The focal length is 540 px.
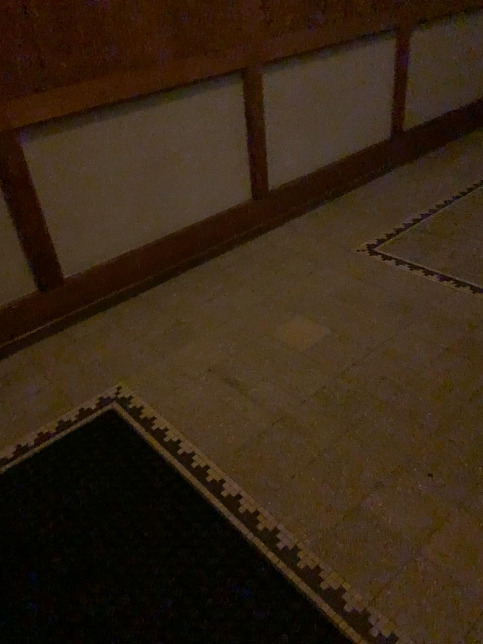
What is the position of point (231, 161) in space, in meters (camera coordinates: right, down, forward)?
(-0.05, -0.80, 2.80)

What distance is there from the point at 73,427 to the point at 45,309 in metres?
0.67

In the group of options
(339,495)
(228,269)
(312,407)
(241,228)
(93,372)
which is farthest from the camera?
(241,228)

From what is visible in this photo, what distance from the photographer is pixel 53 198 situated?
2236 millimetres

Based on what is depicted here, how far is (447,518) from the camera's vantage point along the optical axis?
1501mm

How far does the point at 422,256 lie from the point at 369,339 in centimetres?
76

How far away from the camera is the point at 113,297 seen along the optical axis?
8.49 feet

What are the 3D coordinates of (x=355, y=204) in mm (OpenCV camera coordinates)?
(709, -690, 3320)

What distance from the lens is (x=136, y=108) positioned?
2.31 meters

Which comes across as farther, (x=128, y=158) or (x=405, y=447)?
(x=128, y=158)

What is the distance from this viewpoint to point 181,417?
192cm

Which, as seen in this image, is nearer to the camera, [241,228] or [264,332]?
[264,332]

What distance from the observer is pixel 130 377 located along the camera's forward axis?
83.8 inches

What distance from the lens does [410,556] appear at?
1420mm

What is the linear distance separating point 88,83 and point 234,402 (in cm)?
138

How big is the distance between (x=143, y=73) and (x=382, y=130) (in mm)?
1852

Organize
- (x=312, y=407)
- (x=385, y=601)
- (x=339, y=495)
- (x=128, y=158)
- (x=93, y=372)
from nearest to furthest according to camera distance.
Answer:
(x=385, y=601) → (x=339, y=495) → (x=312, y=407) → (x=93, y=372) → (x=128, y=158)

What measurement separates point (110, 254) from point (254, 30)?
1265mm

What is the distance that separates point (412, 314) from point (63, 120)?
1.65 m

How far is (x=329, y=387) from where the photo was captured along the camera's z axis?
1.99m

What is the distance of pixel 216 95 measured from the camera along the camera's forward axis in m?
2.57

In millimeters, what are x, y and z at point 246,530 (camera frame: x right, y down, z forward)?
(18, 613, 1521)

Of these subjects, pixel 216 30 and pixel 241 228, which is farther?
pixel 241 228
